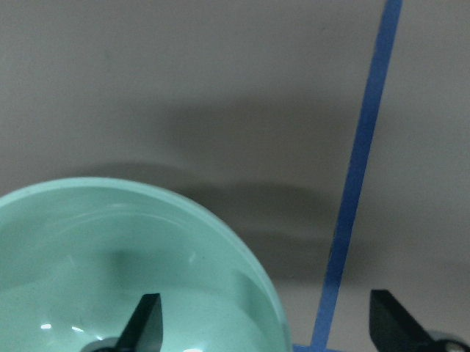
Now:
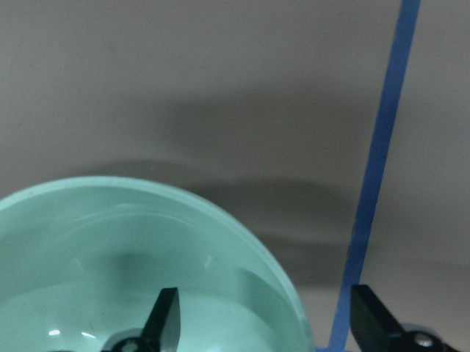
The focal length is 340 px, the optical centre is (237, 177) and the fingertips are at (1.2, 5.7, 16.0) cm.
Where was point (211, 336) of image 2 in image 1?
[197, 332]
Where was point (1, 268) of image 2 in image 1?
out of view
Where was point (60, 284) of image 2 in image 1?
[53, 280]
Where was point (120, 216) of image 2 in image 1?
[112, 216]
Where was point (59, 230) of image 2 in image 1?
[53, 228]
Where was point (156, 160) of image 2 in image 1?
[148, 163]
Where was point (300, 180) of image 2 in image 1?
[286, 184]
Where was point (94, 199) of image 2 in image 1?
[87, 199]
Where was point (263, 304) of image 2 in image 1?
[248, 303]
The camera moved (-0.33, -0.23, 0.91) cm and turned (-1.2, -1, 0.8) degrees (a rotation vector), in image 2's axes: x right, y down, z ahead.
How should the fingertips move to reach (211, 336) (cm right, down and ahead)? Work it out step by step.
In image 1: (197, 332)
Lens distortion: small
Corrected for the turn = (197, 332) rotated by (1.2, 1, -0.8) degrees = (205, 324)
Shift in y = 324 - 336 = -12 px
Pixels from centre = 324 - 177 = 147 px
Depth = (focal length * move down - pixels from centre * move ahead) / shift = (340 * (-0.23) - 147 * 0.91) / (-12) = (-78.2 - 133.77) / (-12) = -211.97 / (-12) = 17.7 cm
Right of the camera = (x - centre x) * depth / focal length = (211 - 237) * 17.7 / 340 = -1.4 cm
Down from the camera = (y - centre y) * depth / focal length = (336 - 177) * 17.7 / 340 = 8.3 cm
Offset = (right, down, depth) - fingertips = (-1.4, 8.3, 17.7) - (1.2, 5.7, 16.0) = (-2.6, 2.6, 1.7) cm
Between the fingers? no
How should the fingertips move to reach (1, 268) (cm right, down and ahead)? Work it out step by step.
In image 1: out of view, so can't triangulate
Depth ≈ 15.3 cm
Right of the camera = (x - centre x) * depth / focal length = (1 - 237) * 15.3 / 340 = -10.6 cm
Down from the camera = (y - centre y) * depth / focal length = (268 - 177) * 15.3 / 340 = 4.1 cm
Offset = (right, down, depth) - fingertips = (-10.6, 4.1, 15.3) - (1.2, 5.7, 16.0) = (-11.8, -1.6, -0.7) cm
Between the fingers? no
